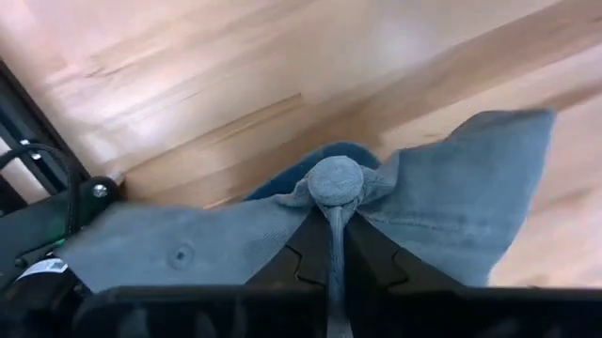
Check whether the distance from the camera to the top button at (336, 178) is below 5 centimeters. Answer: No.
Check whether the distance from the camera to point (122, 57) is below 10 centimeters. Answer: No.
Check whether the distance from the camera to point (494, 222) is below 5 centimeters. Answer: No.
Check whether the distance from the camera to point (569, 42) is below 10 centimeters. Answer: No.
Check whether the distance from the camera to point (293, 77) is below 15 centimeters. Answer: No.
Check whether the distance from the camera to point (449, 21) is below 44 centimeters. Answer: Yes.
